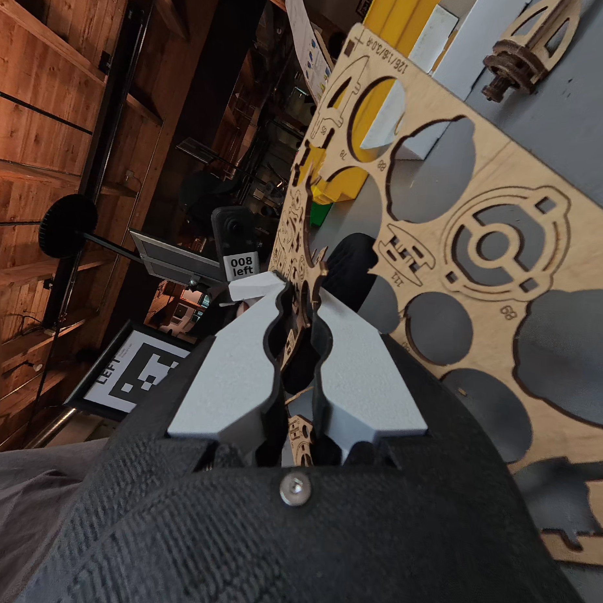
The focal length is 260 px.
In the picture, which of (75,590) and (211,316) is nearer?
(75,590)

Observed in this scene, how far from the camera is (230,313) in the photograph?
1054mm

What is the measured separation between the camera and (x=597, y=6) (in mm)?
129

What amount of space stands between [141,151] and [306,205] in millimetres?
5675

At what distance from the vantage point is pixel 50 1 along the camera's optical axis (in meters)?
2.395

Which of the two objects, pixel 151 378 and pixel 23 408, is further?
pixel 23 408

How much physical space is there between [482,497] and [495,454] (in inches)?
0.44

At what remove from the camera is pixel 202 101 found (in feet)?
14.202

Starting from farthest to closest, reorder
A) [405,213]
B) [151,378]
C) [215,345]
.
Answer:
[151,378] → [405,213] → [215,345]

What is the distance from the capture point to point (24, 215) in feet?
10.143

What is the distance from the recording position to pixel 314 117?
12.1 centimetres

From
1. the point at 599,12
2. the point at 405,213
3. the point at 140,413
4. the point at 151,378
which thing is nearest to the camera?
the point at 140,413

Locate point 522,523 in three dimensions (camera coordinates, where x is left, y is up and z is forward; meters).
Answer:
(-0.041, -0.041, 0.048)

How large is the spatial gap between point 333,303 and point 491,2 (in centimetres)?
25.8

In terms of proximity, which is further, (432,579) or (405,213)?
(405,213)

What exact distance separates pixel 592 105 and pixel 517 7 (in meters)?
0.159

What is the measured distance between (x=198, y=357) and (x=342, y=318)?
0.054 meters

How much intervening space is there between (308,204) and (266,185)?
483.4 cm

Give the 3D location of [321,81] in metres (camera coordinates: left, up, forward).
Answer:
(-0.076, 0.857, 1.031)

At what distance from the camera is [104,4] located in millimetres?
2883

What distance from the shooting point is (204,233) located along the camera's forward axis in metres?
1.197

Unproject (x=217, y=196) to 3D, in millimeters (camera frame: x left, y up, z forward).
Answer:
(353, 446, 1108)

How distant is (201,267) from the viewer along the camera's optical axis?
693 mm
